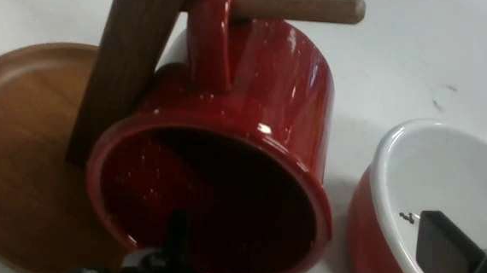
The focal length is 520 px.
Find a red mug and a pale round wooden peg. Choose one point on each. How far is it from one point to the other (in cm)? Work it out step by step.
Red mug: pixel (282, 97), depth: about 20.0 cm
Pale round wooden peg: pixel (308, 8), depth: about 17.9 cm
Offset across the image: about 3.0 cm
Depth offset = 20.0 - 17.9 = 2.1 cm
Straight-line distance = sqrt(offset across the image^2 + depth offset^2) = sqrt(3.0^2 + 2.1^2) = 3.7 cm
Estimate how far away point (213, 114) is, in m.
0.18
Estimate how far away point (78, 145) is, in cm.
27.0
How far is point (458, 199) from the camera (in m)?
0.37
